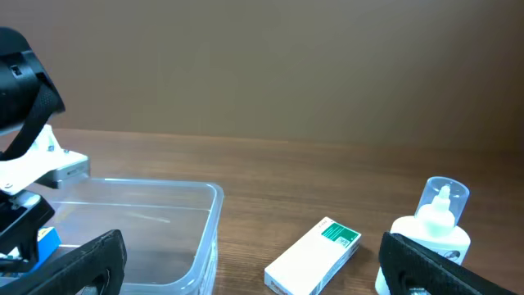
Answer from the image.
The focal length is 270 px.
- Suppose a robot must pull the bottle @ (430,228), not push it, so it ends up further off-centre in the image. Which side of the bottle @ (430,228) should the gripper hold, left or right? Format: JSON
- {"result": "right"}
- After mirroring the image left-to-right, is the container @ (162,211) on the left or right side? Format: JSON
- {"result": "right"}
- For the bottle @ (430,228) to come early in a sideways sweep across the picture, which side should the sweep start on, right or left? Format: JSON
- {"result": "right"}
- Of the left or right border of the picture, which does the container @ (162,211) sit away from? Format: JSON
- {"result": "right"}
